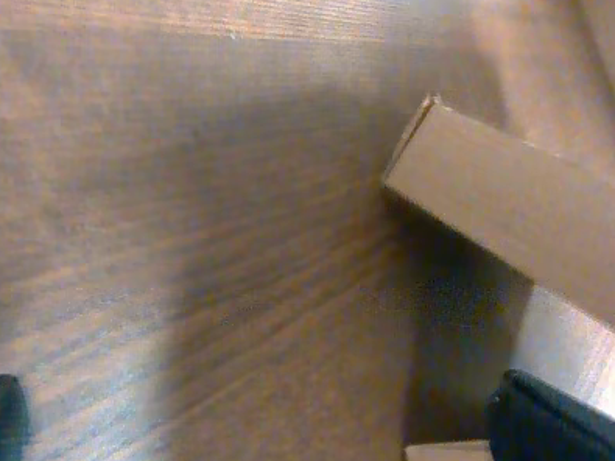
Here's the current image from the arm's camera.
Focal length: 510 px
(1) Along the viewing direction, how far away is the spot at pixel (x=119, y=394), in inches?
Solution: around 4 in
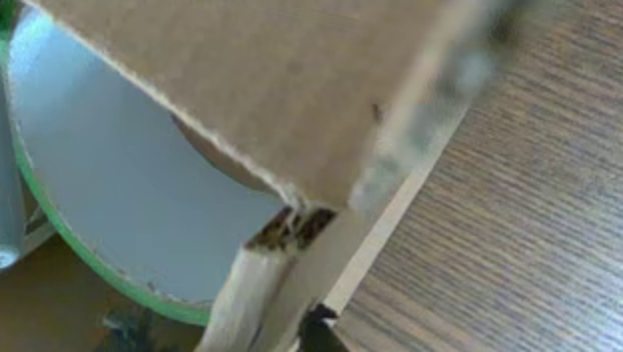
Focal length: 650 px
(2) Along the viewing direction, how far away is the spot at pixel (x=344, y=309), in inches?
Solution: around 8 in
